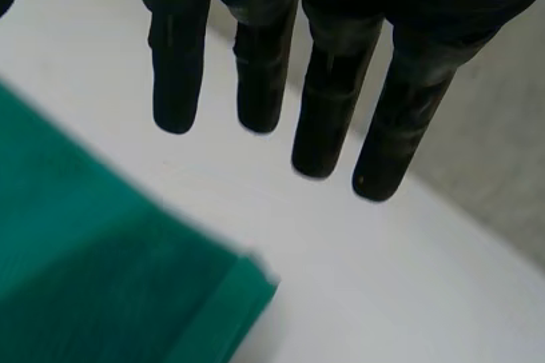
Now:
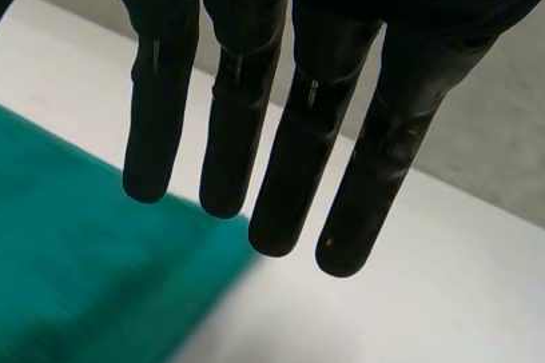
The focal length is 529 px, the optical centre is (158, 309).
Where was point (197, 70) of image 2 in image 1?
[210, 31]
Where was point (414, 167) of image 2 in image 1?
[414, 174]
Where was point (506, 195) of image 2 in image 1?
[497, 218]
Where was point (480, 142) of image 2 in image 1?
[483, 161]
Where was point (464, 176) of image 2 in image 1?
[460, 193]
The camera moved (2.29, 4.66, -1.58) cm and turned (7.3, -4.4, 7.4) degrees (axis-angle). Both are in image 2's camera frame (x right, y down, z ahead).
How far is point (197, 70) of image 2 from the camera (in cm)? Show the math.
Same point in image 1: (210, 31)
Lens distortion: small
With the camera's turn undone = (210, 31) rotated by (-7.3, 4.4, -7.4) degrees = (217, 104)
Shift in y = 104 - 70 = 34 px
Pixels from centre = 104 - 309 = -205 px
Depth = (focal length * move down - pixels from centre * move ahead) / shift = (529 * 4.66 - (-205) * (-1.58)) / 34 = (2465.14 - 323.9) / 34 = 2141.24 / 34 = 63.0 cm
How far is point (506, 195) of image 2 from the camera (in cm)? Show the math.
Same point in image 1: (497, 218)
Lens distortion: too large to triangulate
Depth: about 56.6 cm
